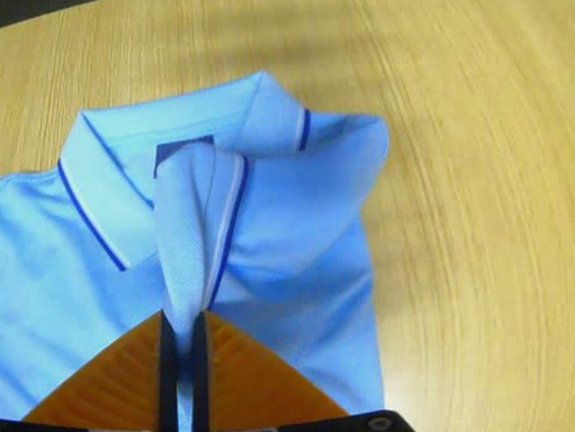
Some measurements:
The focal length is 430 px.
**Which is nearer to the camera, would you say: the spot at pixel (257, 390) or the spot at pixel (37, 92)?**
spot at pixel (257, 390)

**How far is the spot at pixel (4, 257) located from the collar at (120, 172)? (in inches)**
4.3

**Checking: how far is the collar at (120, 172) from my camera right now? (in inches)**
9.9

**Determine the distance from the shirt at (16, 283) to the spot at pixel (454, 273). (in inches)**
10.8

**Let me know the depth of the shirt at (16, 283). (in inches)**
9.2

